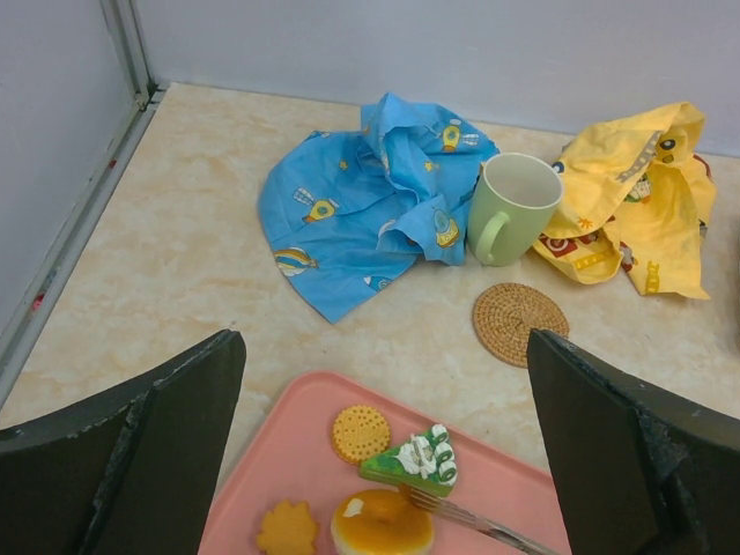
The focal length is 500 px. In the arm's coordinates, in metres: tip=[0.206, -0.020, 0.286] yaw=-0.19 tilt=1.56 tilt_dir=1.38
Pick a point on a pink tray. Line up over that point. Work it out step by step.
Pink tray: at (291, 468)
Going straight down, the gripper lands at: (337, 530)
Error right in the picture ≈ -0.037 m
Error up in the picture ≈ 0.050 m
Picture right, in the arm's axes = (cos(yaw), sin(yaw)) = (cos(-0.19), sin(-0.19)) = (0.982, -0.189)
Picture up, in the arm's axes = (-sin(yaw), cos(yaw)) = (0.189, 0.982)
Move = error right × picture right + error up × picture up = -0.037 × (0.982, -0.189) + 0.050 × (0.189, 0.982) = (-0.027, 0.056) m
New position = tip + move = (0.206, -0.020) + (-0.027, 0.056) = (0.179, 0.036) m
Length of the move = √((-0.027)² + 0.056²) = 0.062 m
Already lined up (within 0.02 m)? 0.062 ≥ 0.02, so no
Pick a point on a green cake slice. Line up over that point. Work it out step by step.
Green cake slice: at (417, 465)
Going straight down, the gripper lands at: (337, 530)
Error right in the picture ≈ 0.056 m
Error up in the picture ≈ 0.046 m
Picture right, in the arm's axes = (cos(yaw), sin(yaw)) = (cos(-0.19), sin(-0.19)) = (0.982, -0.189)
Picture up, in the arm's axes = (-sin(yaw), cos(yaw)) = (0.189, 0.982)
Move = error right × picture right + error up × picture up = 0.056 × (0.982, -0.189) + 0.046 × (0.189, 0.982) = (0.064, 0.035) m
New position = tip + move = (0.206, -0.020) + (0.064, 0.035) = (0.270, 0.015) m
Length of the move = √(0.064² + 0.035²) = 0.073 m
Already lined up (within 0.02 m)? 0.073 ≥ 0.02, so no
